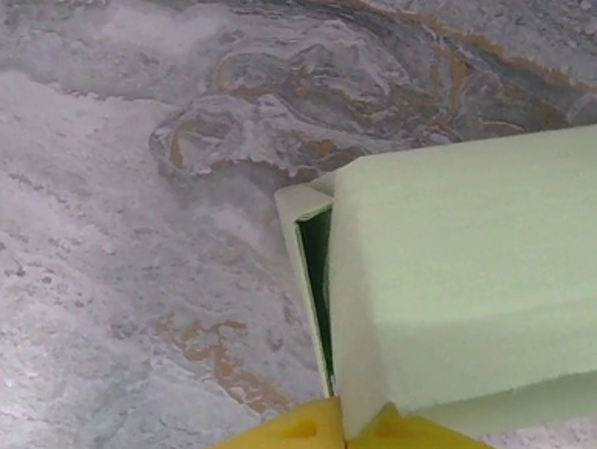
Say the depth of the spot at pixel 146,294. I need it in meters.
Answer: 0.193 m.
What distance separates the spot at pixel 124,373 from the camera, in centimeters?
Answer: 19.5 cm.
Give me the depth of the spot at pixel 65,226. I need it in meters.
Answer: 0.191 m.
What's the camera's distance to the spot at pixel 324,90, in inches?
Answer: 7.5 in.
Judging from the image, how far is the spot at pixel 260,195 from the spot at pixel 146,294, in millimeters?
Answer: 47 mm.
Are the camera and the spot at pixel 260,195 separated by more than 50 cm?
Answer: No.
